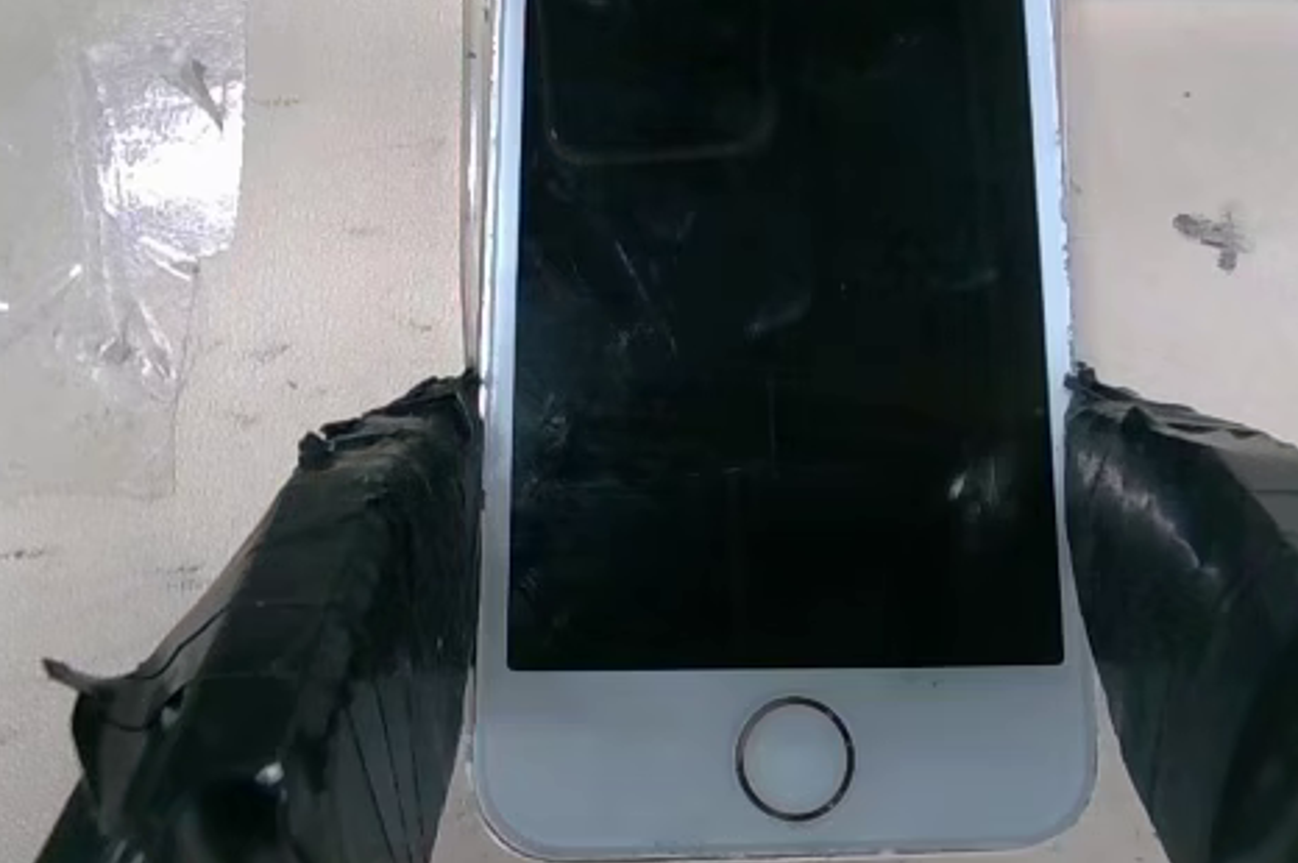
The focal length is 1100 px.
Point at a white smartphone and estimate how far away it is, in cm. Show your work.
Pixel: (778, 616)
Edges: (480, 273), (1062, 261)
Size in the image = sqrt((1062 - 480)**2 + (273 - 261)**2) = 582 px
Physical size ~ 5.5 cm
Distance = focal length * physical size / size in the image = 1100 * 5.5 / 582 = 10.4 cm
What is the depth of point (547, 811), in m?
0.093
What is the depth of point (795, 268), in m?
0.101
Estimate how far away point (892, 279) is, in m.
0.102
